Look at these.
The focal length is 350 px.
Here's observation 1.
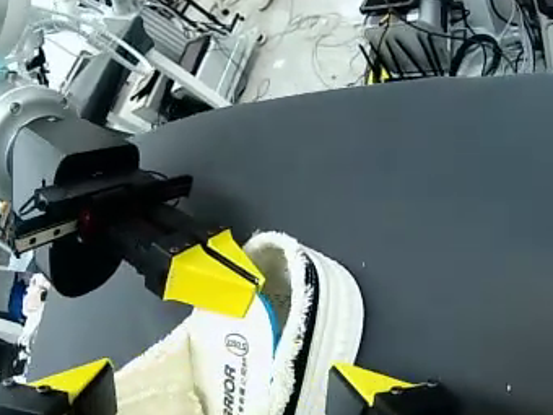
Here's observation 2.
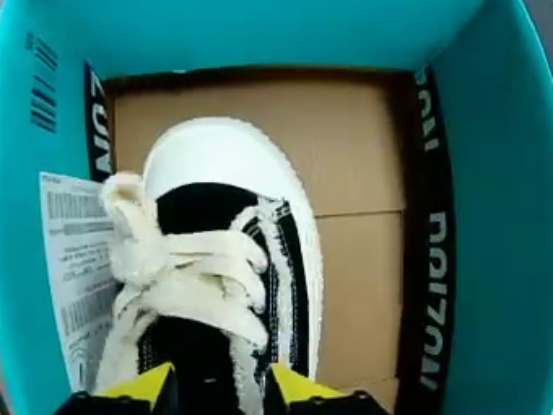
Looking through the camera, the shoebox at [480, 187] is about 17.4 centimeters away.
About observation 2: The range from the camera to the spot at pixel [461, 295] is 19.3 centimeters.
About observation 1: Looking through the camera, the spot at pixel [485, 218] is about 15.6 centimeters away.
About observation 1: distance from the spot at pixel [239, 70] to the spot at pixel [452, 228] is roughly 183.6 centimeters
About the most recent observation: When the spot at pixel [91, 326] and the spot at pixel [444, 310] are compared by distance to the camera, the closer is the spot at pixel [91, 326].
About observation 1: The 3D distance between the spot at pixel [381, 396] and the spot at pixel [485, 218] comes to 11.8 centimeters.
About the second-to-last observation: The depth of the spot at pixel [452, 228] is 16.7 centimeters.
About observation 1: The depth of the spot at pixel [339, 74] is 142.3 centimeters.
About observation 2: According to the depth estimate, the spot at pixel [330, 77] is 24.2 centimeters from the camera.
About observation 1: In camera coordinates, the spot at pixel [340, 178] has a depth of 22.8 centimeters.
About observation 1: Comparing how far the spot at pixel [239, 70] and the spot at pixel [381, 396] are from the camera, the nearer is the spot at pixel [381, 396].
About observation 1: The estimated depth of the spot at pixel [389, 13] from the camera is 85.7 centimeters.
